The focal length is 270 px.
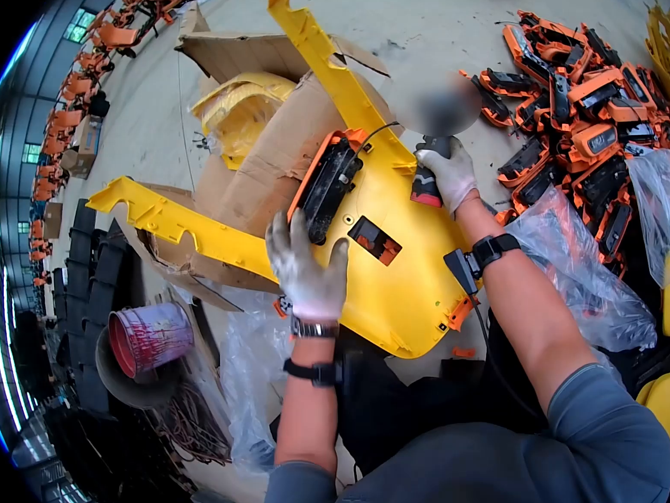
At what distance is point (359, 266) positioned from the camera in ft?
1.65

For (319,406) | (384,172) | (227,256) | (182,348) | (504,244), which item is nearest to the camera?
(504,244)

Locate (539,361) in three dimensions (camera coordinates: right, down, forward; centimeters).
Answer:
(22.4, 12.2, 20.9)

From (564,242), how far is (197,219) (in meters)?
0.89

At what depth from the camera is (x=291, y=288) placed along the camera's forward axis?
0.34 meters

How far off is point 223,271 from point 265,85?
564mm

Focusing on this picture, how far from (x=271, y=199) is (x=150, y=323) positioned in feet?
2.91

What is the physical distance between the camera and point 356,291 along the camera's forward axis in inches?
19.44

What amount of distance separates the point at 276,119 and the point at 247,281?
1.070 ft

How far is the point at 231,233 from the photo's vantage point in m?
0.44

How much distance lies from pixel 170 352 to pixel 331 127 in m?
1.10

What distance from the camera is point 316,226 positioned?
1.462 ft

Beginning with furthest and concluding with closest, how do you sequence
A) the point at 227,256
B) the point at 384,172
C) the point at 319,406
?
the point at 384,172
the point at 227,256
the point at 319,406

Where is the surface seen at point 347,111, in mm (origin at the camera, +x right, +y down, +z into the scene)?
(17, -252, 429)

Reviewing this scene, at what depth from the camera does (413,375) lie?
33.21 inches

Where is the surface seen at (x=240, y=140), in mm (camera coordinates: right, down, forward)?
(-385, -440, 945)

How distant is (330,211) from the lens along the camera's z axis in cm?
45.1

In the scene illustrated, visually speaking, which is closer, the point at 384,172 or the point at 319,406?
the point at 319,406

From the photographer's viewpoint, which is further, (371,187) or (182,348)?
(182,348)

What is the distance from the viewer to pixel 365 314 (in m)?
0.47

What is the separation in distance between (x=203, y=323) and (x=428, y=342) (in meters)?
1.10

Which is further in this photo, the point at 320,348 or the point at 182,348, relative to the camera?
the point at 182,348

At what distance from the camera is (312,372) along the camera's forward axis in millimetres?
339
